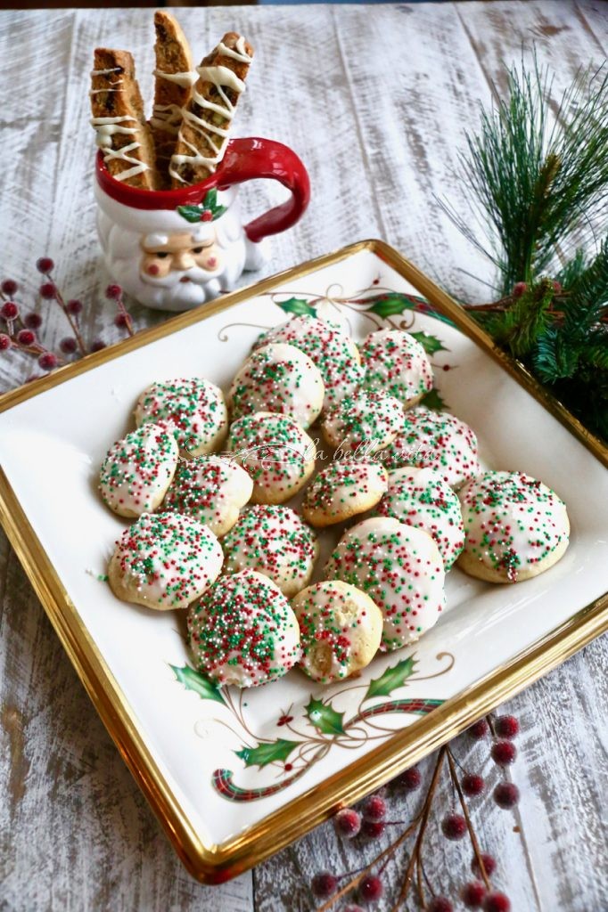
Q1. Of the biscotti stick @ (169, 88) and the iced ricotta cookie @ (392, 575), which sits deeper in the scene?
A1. biscotti stick

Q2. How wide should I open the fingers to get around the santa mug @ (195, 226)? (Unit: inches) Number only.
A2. 5

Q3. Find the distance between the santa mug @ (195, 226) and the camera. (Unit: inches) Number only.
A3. 29

